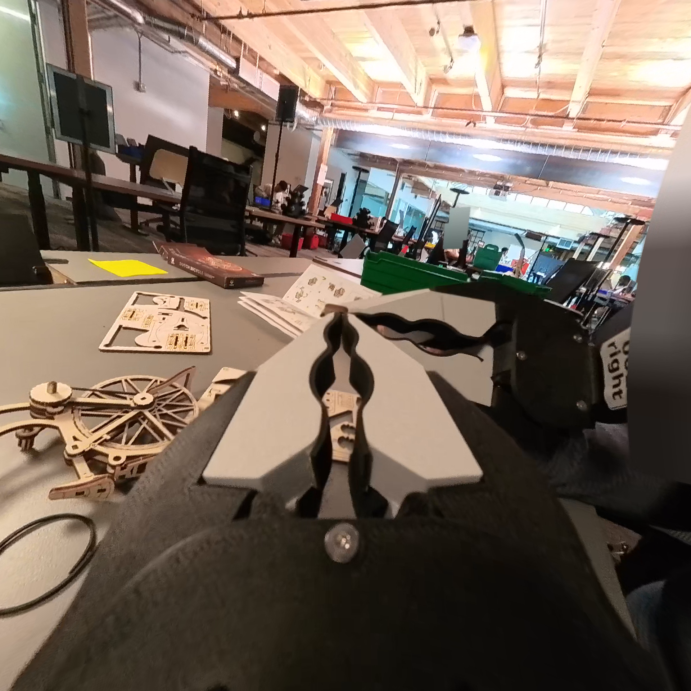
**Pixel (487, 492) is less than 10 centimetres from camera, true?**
Yes.

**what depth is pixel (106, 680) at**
3.7 centimetres.

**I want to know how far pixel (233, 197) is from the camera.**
206.5 centimetres.

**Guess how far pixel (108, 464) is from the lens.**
15.4 centimetres.

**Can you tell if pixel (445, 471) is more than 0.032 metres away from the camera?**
Yes.

